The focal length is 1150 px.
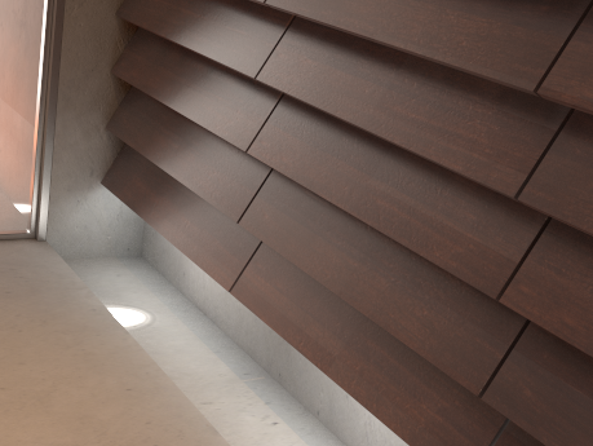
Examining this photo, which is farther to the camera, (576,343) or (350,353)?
(350,353)

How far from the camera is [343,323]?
104 inches

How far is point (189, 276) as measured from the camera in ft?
11.9

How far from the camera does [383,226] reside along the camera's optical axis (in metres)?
2.39

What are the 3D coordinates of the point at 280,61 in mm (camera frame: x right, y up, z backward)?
(-38, 394, -2783)

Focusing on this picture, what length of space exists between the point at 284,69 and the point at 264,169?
32 cm

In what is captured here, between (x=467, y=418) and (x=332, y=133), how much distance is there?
739mm

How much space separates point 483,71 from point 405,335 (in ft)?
1.88

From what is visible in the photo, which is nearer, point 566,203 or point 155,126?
point 566,203

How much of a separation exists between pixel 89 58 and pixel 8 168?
0.45 metres

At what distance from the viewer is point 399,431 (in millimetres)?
2375

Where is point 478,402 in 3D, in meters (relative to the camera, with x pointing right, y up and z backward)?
(0.35, -0.34, -2.27)

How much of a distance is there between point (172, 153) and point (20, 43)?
2.14ft

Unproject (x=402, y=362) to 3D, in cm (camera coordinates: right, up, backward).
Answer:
(22, -29, -246)

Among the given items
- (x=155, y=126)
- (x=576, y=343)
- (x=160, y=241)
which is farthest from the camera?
(x=160, y=241)

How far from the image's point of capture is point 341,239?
103 inches

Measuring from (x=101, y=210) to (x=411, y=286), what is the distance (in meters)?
1.70

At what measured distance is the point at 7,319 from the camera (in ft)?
10.2

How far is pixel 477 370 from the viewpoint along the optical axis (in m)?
2.18

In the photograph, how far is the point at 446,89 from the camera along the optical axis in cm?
230

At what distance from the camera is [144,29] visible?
12.0 feet

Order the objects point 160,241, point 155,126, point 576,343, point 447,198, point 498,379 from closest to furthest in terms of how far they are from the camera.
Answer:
point 576,343, point 498,379, point 447,198, point 155,126, point 160,241

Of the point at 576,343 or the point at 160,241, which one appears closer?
the point at 576,343
